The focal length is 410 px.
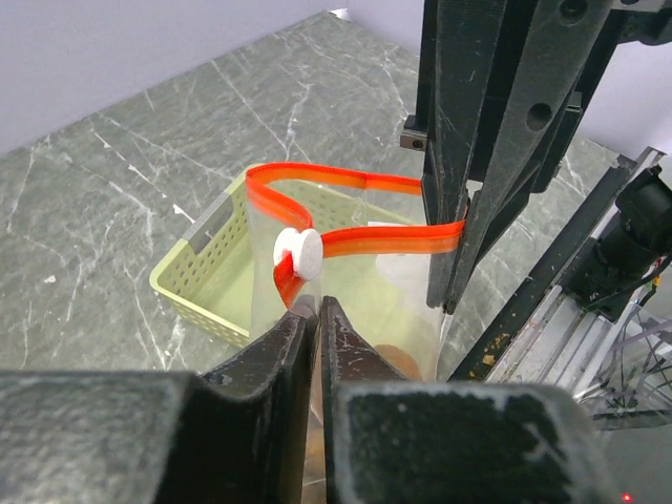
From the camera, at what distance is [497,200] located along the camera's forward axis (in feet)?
0.495

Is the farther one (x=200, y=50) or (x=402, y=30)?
(x=402, y=30)

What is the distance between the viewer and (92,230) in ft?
1.806

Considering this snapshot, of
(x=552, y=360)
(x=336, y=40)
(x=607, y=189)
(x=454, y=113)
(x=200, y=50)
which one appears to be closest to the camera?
(x=454, y=113)

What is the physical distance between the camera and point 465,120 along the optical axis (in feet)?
0.493

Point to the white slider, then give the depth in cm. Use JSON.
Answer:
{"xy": [298, 252], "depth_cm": 12.1}

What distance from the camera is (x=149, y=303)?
1.611ft

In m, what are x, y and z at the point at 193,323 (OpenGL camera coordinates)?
(-0.162, -0.079, -0.469)

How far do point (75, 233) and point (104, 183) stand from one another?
0.096m

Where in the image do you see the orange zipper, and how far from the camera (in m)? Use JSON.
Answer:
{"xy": [368, 239], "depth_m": 0.140}

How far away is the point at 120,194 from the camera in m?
0.591

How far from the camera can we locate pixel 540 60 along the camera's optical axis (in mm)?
135

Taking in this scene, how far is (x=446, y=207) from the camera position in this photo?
0.512 feet

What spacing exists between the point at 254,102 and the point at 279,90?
5.7 centimetres

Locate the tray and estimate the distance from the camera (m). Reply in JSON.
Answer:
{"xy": [200, 268], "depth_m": 0.477}

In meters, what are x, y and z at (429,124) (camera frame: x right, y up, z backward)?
(0.042, 0.057, -0.180)

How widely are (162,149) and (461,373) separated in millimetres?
548

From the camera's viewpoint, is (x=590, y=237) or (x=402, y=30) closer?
(x=590, y=237)

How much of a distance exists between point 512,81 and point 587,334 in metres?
0.447

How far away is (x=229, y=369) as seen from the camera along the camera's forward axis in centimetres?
7.7
